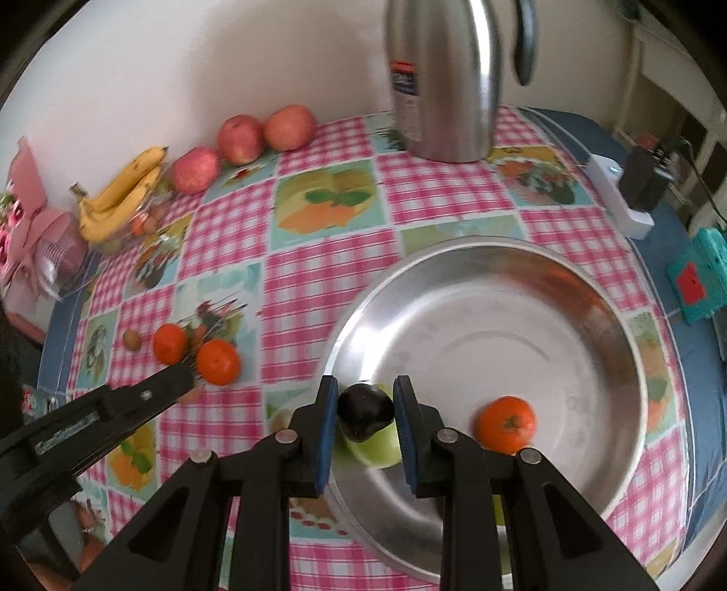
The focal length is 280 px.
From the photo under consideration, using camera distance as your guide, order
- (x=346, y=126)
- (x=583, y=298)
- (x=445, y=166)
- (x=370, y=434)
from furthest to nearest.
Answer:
(x=346, y=126) > (x=445, y=166) > (x=583, y=298) > (x=370, y=434)

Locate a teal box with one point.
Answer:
[695, 282]

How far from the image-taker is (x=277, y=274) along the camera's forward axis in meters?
0.241

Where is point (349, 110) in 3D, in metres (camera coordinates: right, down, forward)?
(-0.020, -0.307, 0.342)

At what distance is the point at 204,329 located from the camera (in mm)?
233

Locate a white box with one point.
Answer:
(619, 201)

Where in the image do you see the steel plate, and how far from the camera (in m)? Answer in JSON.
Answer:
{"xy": [500, 282], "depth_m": 0.192}

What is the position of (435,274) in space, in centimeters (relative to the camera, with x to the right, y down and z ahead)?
(5.1, -2.7, 19.1)

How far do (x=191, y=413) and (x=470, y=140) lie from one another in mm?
383

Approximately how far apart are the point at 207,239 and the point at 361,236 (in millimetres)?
186

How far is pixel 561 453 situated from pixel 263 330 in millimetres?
249

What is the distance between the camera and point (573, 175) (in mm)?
236

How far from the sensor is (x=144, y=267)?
29.0 cm

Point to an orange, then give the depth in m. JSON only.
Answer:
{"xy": [506, 425], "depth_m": 0.132}

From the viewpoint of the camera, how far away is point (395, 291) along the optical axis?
18.6 cm

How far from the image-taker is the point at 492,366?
0.177 m

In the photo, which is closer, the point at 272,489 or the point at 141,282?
the point at 272,489

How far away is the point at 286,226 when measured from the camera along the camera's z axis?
0.263 metres

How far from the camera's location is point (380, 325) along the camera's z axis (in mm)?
189

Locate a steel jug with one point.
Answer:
(443, 77)

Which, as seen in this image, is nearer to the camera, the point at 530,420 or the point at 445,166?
the point at 530,420

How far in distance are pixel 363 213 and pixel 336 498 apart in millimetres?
232

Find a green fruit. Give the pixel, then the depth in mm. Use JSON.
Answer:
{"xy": [379, 449], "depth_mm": 140}
